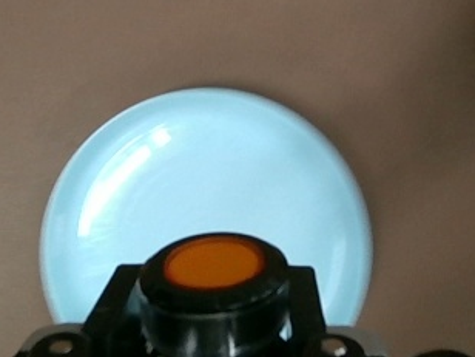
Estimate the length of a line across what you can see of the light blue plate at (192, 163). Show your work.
Actual span ≈ 18.2 cm
Opposite edges: (48, 205), (364, 206)
Apparent span = √((364 - 48)² + (206 - 205)²) = 316 px
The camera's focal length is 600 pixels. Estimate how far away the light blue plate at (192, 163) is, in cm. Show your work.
Depth = focal length × actual span / apparent span = 600 × 18.2 / 316 = 34.6 cm
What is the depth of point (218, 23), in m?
0.36
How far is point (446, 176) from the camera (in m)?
0.36
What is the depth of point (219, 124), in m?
0.34
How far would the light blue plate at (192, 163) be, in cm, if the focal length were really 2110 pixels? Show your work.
Depth = focal length × actual span / apparent span = 2110 × 18.2 / 316 = 121.5 cm
